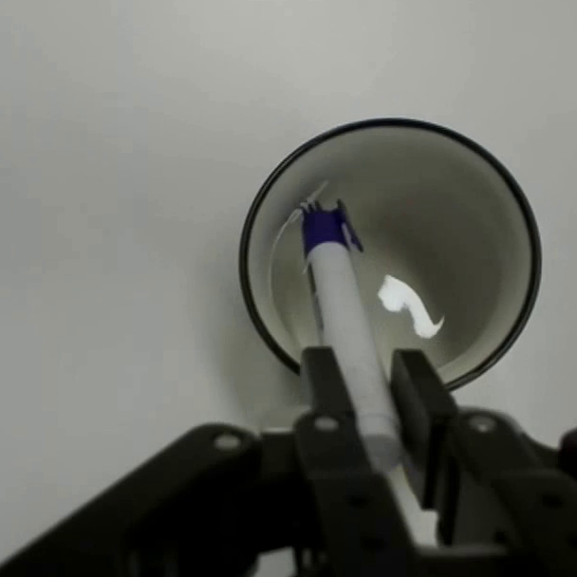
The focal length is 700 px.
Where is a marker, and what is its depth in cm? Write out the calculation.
Pixel: (346, 334)
Edges: (320, 334), (368, 324)
Size in the image = √((368 - 320)² + (334 - 324)²) = 49 px
True size ≈ 1.3 cm
Distance = focal length · true size / size in the image = 700 · 1.3 / 49 = 18.6 cm
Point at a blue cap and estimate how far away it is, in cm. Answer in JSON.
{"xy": [325, 223], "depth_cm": 22.4}
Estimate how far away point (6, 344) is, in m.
0.323
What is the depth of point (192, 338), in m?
0.312
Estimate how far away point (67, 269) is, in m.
0.326
